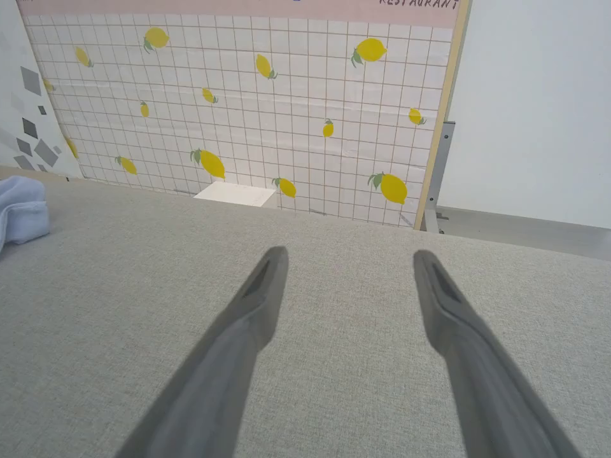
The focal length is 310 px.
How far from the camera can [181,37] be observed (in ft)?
2.897

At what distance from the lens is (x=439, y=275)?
89 millimetres

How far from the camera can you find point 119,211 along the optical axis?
483 millimetres

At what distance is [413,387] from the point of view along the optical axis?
23.7 cm

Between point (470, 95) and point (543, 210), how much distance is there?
47.9 cm

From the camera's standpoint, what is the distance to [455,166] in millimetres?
1008

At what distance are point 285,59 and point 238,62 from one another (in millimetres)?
137

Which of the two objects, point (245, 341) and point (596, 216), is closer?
point (245, 341)

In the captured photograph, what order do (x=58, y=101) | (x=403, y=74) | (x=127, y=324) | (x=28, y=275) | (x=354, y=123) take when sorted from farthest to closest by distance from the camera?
(x=58, y=101), (x=354, y=123), (x=403, y=74), (x=28, y=275), (x=127, y=324)

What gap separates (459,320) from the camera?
74mm

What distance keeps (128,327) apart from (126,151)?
41.22 inches

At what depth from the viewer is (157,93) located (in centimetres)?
100.0

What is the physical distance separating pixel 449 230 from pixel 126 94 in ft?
3.903

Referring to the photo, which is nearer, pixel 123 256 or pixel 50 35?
pixel 123 256

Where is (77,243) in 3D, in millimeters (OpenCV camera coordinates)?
(-275, 18, 407)

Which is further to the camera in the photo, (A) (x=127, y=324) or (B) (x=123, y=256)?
(B) (x=123, y=256)

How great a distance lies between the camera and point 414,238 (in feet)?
1.392

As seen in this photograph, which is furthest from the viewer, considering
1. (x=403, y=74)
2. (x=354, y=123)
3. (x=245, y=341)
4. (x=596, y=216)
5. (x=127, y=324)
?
(x=596, y=216)

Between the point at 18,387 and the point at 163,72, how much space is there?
3.058 ft

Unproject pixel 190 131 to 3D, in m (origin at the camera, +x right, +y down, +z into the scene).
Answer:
(-0.360, -0.309, 1.035)

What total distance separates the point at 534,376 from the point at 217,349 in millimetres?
283

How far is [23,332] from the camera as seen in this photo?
0.969ft

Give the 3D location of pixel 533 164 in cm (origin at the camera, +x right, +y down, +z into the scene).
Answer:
(73.2, -20.8, 92.6)
